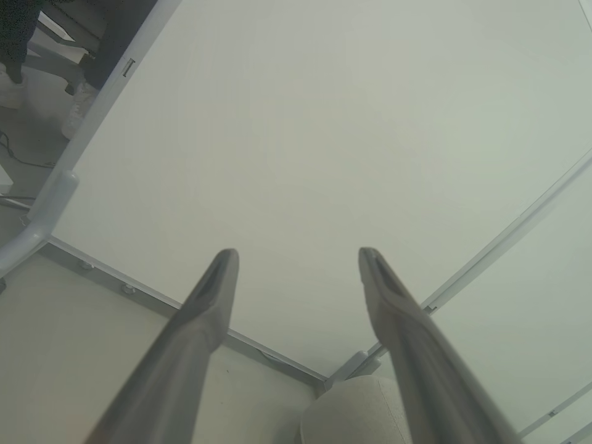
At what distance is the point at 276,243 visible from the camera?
2.450ft

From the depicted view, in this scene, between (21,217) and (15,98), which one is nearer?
(21,217)

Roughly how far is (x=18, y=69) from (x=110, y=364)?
3.417 feet

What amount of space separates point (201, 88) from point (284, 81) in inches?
6.21

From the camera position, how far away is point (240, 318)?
833mm

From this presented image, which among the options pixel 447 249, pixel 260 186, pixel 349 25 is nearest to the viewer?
pixel 349 25

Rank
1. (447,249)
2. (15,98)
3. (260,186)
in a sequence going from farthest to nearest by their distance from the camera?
1. (15,98)
2. (447,249)
3. (260,186)

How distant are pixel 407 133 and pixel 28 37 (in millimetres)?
1169

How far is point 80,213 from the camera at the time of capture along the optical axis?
2.098 feet

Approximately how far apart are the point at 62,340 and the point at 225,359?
0.40 metres

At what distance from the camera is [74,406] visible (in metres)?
0.52

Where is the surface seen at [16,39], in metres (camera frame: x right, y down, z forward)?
(-0.845, -0.552, 0.865)

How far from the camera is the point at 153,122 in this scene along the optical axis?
22.83 inches

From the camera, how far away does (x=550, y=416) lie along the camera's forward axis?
1.33 m

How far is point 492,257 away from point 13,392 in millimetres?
1119

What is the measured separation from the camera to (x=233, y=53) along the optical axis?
545 mm

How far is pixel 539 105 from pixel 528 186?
0.21m

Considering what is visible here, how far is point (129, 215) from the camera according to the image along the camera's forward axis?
0.66 meters

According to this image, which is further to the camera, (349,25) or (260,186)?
(260,186)

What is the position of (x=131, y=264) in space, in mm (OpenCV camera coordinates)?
(-384, 98, 711)

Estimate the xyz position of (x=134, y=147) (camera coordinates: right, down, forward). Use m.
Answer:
(-0.320, -0.147, 0.597)

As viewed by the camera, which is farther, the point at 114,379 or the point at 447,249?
the point at 447,249

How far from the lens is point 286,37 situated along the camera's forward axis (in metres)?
0.54
